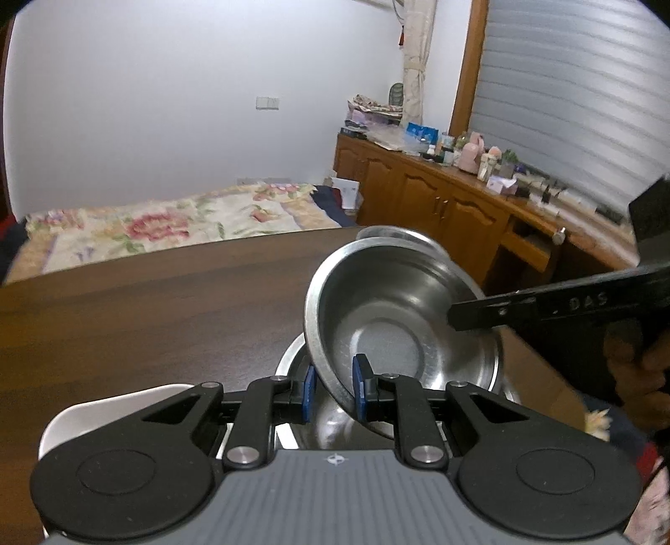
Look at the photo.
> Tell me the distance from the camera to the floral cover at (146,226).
98.4 cm.
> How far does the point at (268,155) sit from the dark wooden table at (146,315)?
203.0 cm.
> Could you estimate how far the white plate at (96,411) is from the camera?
15.6 cm.
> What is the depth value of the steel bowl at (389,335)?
20.5 cm.
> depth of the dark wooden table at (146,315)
27.7 cm.
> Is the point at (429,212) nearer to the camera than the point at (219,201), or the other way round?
The point at (219,201).
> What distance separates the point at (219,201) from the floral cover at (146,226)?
36.2 cm.
